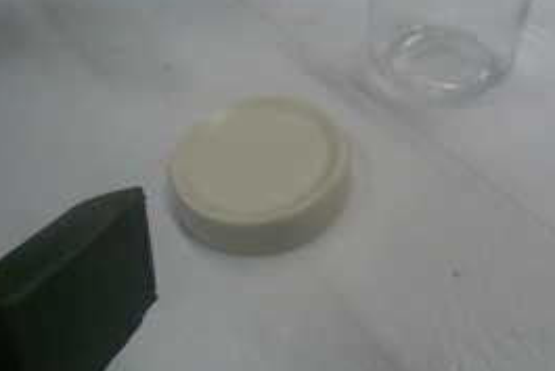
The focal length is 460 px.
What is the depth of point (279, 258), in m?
0.195
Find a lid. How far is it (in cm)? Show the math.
Pixel: (260, 175)
Opposite edges: (170, 190), (350, 162)
Apparent size = sqrt((350 - 170)^2 + (190 - 162)^2) = 182 px
Actual size: about 8.0 cm
Distance = focal length * actual size / apparent size = 460 * 8.0 / 182 = 20.2 cm
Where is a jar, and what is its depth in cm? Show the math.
Pixel: (457, 5)
Opposite edges: (369, 11), (526, 15)
Apparent size = sqrt((526 - 369)^2 + (15 - 11)^2) = 157 px
Actual size: about 8.2 cm
Distance = focal length * actual size / apparent size = 460 * 8.2 / 157 = 24.0 cm
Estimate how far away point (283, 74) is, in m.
0.279
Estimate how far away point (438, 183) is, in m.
0.217
